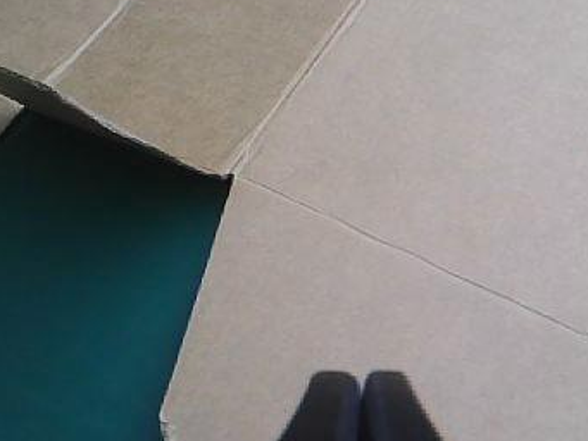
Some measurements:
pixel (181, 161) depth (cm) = 32.2
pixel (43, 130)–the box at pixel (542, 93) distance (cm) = 19.9
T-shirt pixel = no T-shirt in view
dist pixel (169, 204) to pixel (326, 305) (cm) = 7.4
